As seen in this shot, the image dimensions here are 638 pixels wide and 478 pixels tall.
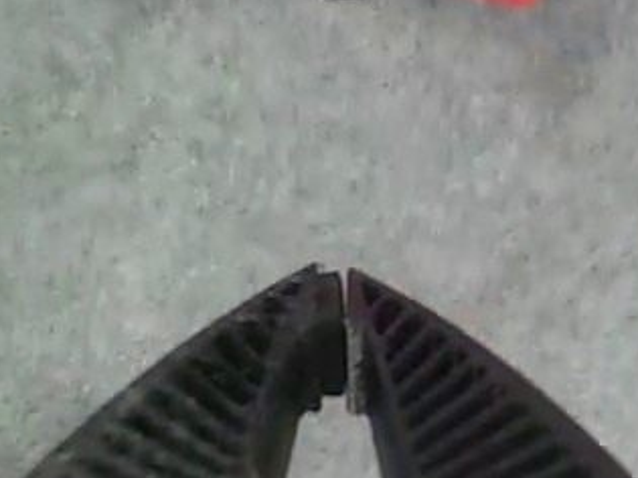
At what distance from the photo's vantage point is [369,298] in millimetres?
131

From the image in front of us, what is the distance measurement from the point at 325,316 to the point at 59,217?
16.0cm

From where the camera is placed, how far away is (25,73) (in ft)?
0.836

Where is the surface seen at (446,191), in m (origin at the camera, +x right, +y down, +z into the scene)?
(0.040, -0.015, 0.284)

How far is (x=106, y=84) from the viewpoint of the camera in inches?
10.20

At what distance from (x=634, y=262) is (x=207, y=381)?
0.739ft

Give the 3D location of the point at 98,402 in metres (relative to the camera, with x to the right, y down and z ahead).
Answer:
(-0.064, 0.047, 0.279)

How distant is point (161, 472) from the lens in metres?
0.096

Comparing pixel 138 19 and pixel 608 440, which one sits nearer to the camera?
pixel 138 19

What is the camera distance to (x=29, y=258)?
266mm

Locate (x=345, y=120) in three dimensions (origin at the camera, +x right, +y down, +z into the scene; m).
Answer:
(0.008, -0.035, 0.273)

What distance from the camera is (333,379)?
128 millimetres

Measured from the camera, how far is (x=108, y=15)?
25.5cm

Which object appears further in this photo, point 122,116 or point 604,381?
point 604,381

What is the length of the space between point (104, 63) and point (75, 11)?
0.052 feet

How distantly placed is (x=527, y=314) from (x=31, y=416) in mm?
153

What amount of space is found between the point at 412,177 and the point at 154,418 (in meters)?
0.189

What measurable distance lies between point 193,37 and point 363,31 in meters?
0.049

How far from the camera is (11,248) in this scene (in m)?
0.265

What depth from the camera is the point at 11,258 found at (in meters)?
0.265

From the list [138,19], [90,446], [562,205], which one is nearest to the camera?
[90,446]

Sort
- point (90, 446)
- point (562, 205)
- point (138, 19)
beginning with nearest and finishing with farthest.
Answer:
point (90, 446) < point (138, 19) < point (562, 205)

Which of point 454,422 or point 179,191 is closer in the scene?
point 454,422
